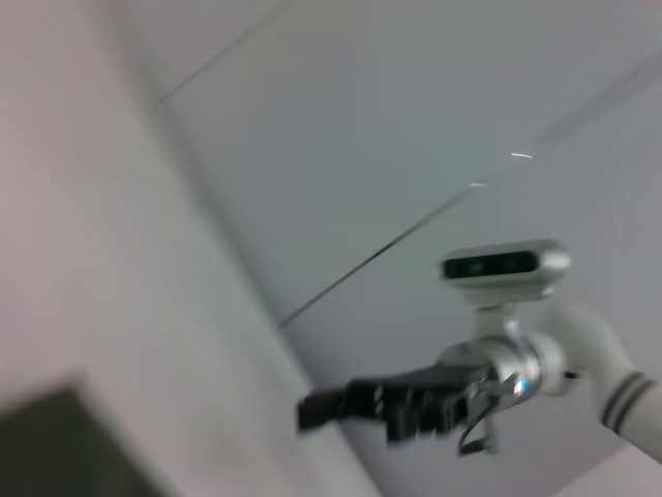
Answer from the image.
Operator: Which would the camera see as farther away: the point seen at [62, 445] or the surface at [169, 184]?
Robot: The surface at [169, 184].
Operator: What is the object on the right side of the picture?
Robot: A robotic arm with a gripper
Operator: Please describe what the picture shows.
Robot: The picture shows a tilted, somewhat blurry view of a white robotic arm with a black gripper and a mounted camera-like device, set against pale grey and white surfaces, with a dark shape in the lower left corner.
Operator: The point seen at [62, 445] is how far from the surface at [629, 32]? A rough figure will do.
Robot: About 795 millimetres.
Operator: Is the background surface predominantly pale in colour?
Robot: Yes
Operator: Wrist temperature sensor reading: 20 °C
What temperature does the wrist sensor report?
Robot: 20 °C
